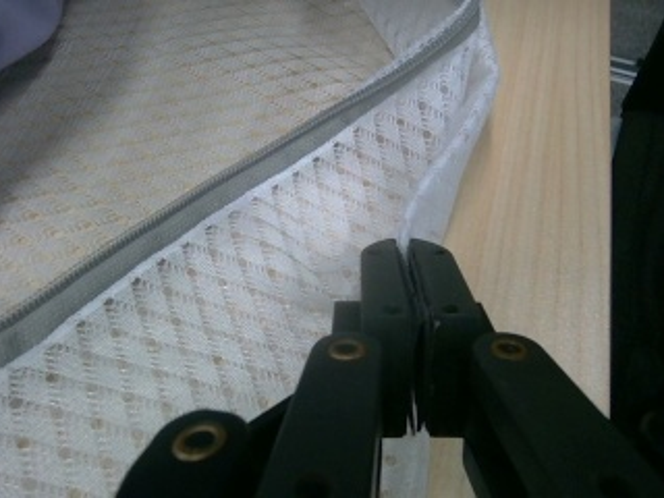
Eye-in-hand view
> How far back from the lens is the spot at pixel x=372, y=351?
6.7 cm from the camera.
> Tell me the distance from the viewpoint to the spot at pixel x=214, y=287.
It's 9.8 cm away.
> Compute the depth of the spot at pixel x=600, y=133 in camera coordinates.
Somewhere near 13.8 cm.
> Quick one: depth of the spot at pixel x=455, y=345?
Roughly 7.2 cm from the viewpoint.
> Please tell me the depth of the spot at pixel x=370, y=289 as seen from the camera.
Depth: 8.2 cm.
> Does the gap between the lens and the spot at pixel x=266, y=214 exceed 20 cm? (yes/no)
No
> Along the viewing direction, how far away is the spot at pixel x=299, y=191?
It's roughly 10.9 cm from the lens.
